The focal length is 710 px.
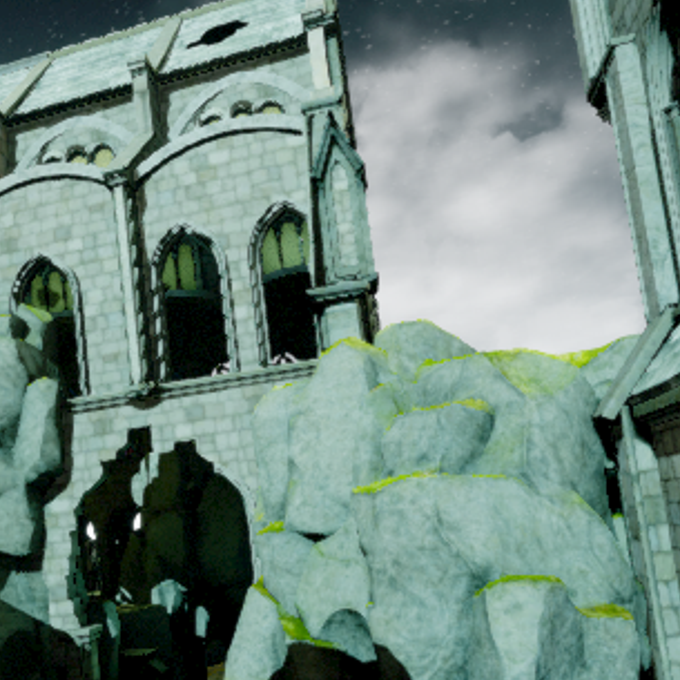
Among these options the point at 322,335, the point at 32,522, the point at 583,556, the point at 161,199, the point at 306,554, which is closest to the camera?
the point at 583,556

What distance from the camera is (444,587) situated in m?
10.5

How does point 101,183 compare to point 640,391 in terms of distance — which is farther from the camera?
point 101,183

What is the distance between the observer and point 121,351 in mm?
19969

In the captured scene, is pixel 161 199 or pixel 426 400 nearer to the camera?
pixel 426 400

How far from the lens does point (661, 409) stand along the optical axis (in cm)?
1034

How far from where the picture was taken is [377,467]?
12478 millimetres

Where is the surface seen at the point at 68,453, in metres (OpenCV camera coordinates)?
(-7.77, 3.22, 19.15)

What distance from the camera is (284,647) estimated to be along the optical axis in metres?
12.3

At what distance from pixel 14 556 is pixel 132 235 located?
967 cm

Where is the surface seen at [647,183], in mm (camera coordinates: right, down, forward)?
(4481, -2208, 12376)

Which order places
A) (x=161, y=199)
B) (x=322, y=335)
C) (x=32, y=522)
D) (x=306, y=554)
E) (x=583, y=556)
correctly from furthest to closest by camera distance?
(x=161, y=199) > (x=32, y=522) > (x=322, y=335) > (x=306, y=554) > (x=583, y=556)

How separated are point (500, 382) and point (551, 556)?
2.82 m

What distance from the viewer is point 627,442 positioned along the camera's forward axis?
1131cm

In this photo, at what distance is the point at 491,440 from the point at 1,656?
1418 centimetres

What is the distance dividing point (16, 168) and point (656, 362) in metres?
22.5

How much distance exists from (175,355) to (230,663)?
1001 inches

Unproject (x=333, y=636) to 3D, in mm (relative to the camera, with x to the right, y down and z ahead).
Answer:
(-118, 5178, 11975)

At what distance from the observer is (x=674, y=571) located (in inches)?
428

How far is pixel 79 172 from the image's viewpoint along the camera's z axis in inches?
835

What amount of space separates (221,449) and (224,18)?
18.9m

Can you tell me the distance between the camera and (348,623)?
1187 centimetres
